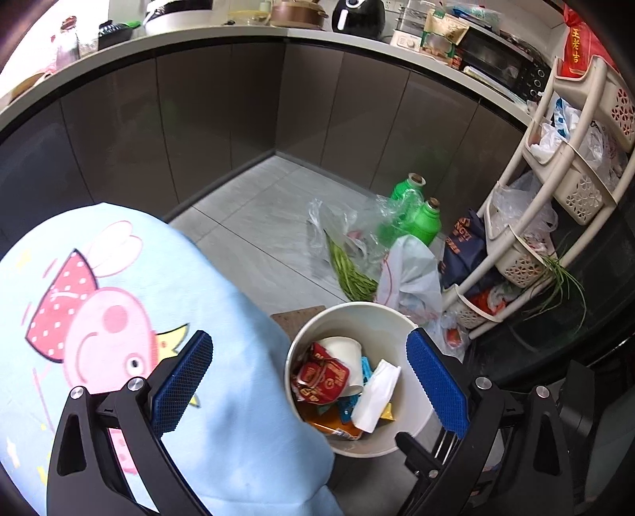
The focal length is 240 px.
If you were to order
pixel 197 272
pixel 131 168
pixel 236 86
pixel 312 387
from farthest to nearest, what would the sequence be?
pixel 236 86
pixel 131 168
pixel 312 387
pixel 197 272

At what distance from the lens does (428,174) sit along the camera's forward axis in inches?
37.44

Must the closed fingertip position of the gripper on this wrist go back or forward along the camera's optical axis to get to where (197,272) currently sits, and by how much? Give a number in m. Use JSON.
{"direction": "forward", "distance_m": 0.062}

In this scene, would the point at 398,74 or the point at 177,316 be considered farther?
the point at 398,74

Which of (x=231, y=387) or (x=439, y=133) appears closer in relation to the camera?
(x=231, y=387)

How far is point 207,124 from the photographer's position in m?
0.809

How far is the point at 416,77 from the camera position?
677 millimetres

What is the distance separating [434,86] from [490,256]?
686 mm

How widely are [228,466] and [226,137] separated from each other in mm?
1155

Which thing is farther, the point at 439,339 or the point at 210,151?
the point at 210,151

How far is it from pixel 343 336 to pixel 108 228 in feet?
1.169

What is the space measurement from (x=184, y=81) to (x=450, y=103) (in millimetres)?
996

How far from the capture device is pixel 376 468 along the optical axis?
1.753ft

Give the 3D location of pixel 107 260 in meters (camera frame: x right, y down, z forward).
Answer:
(-0.205, -0.007, 0.181)

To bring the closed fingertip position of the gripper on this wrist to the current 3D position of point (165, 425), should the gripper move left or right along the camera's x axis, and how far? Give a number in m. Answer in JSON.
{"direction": "left", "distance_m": 0.051}

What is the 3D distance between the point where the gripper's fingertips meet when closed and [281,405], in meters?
0.065

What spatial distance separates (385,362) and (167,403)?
0.338 meters

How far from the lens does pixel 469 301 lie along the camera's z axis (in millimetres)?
692

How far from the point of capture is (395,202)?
753 mm

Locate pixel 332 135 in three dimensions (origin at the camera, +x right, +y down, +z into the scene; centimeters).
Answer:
(10.3, -65.4, 109.1)

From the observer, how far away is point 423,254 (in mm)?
700

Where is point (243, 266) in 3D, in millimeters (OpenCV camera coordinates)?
(-252, -2, 881)

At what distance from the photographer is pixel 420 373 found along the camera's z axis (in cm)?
9.7

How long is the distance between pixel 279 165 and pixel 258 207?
15.40 inches

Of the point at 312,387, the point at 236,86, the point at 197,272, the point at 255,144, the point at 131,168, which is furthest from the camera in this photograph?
the point at 255,144

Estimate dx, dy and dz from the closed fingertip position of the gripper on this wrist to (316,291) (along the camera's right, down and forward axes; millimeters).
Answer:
(18, 53, 738)

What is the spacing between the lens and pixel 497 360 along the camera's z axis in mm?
591
